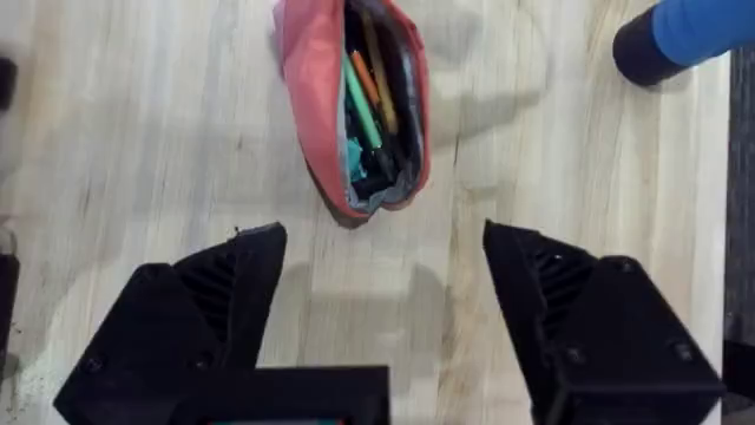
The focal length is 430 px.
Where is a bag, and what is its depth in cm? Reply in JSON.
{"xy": [368, 158], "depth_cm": 39.3}
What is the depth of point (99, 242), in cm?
38.3
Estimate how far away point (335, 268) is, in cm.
41.2
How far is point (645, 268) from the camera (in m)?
0.461
